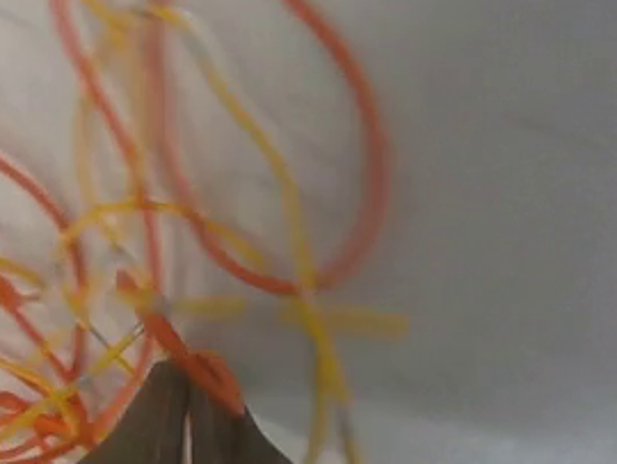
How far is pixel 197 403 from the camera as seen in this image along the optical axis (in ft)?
0.421

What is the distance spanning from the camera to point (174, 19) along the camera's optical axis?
0.130 meters

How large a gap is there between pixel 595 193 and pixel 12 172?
0.315ft

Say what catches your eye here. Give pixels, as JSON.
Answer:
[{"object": "red-orange strand", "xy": [213, 369]}]

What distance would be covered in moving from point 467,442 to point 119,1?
84 millimetres

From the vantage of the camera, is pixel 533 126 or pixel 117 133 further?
pixel 117 133

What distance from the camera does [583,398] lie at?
0.125 m

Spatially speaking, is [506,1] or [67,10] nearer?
[506,1]

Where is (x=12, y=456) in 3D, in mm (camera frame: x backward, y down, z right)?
(-180, 47, -62)

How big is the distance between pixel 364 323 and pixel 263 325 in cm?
1.7

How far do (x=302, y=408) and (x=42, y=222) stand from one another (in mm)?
57

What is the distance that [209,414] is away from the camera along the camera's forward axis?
11.3cm

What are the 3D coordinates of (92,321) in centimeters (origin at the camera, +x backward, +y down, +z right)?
(-15.8, 1.6, -3.9)

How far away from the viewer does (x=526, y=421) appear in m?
0.130

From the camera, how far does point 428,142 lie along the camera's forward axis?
12.1cm

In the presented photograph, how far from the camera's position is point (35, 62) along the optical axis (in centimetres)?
14.3

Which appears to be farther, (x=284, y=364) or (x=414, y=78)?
(x=284, y=364)

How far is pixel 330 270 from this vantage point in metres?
0.134
